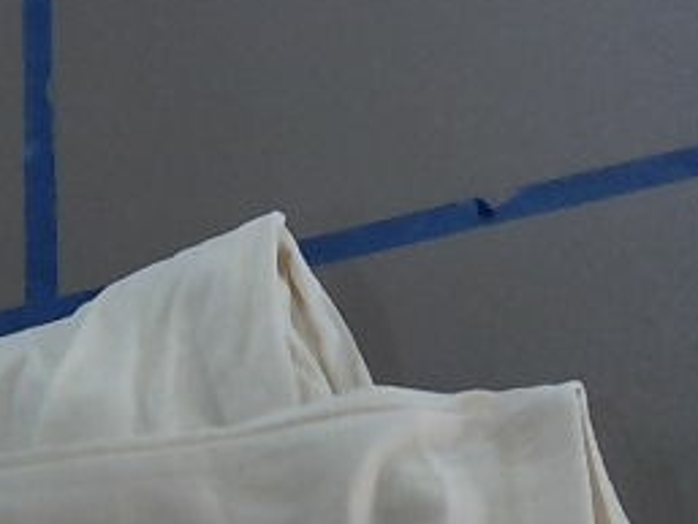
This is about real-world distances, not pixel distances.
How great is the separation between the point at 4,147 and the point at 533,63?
16.3 centimetres

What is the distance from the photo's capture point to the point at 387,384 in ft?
1.038

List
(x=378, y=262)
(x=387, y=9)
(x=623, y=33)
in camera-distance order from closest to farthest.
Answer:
(x=378, y=262), (x=623, y=33), (x=387, y=9)

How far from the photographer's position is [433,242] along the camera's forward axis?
34.0 centimetres

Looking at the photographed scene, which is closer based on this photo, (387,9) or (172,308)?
(172,308)

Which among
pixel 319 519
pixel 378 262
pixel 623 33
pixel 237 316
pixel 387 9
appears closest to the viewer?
pixel 319 519

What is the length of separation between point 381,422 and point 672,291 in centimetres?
8.3

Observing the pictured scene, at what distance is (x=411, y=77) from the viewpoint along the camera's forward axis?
37.5cm

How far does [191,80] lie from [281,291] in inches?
3.98

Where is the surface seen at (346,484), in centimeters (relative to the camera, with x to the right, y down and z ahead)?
(-0.1, 5.0, 28.0)

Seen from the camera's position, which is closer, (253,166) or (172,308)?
(172,308)

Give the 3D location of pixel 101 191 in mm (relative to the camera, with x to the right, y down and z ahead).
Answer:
(-73, -21, 377)

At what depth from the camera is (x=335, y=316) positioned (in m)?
0.324

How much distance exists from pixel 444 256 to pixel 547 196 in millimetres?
32

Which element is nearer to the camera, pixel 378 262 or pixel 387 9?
pixel 378 262

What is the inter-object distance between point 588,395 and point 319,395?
66mm

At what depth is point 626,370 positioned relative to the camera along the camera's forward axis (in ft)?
1.002

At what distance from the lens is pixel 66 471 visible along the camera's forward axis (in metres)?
0.299

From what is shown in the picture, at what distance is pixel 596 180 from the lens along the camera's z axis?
1.115 feet

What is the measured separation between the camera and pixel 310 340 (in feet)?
1.043

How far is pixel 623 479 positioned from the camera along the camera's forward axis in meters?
0.290

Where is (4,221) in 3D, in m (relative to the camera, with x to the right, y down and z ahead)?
(-0.102, -0.012, 0.378)

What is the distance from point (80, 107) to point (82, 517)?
153mm
